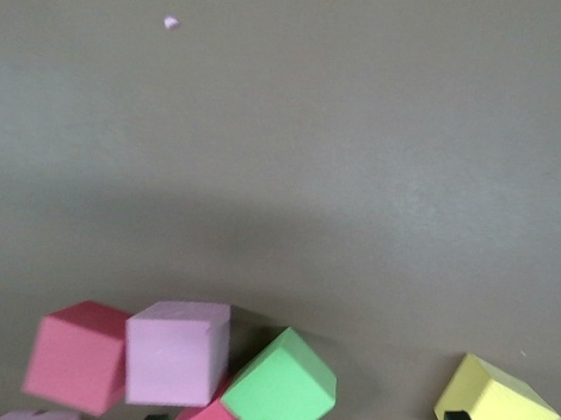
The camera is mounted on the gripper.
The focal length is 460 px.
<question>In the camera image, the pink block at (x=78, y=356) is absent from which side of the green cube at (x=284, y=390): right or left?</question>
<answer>right</answer>
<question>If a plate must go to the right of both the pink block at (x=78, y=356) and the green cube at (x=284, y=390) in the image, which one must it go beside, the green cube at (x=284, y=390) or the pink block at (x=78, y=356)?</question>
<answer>the green cube</answer>
